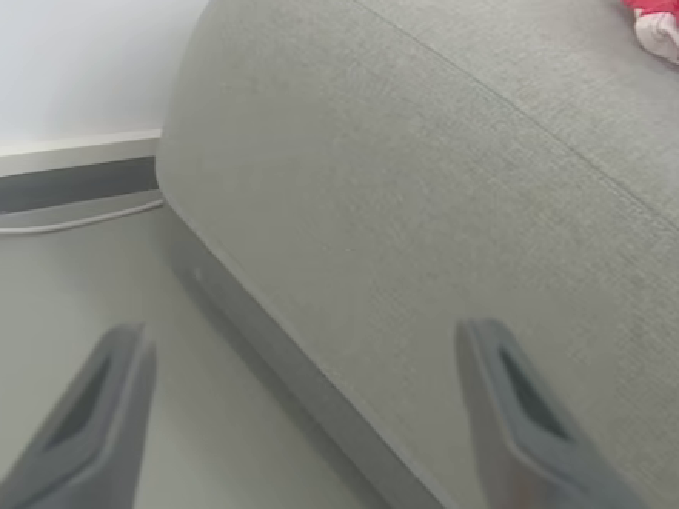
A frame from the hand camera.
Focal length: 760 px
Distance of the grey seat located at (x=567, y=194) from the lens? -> Approximately 39.4 centimeters.
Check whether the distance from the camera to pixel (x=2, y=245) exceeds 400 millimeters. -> Yes.
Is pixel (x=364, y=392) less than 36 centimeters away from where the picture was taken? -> No.
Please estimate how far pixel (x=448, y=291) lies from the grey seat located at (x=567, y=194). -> Around 8.6 centimeters, point to point.
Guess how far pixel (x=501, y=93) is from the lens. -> About 42.9 centimeters.
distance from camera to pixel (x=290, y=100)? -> I'd estimate 50.5 centimeters.
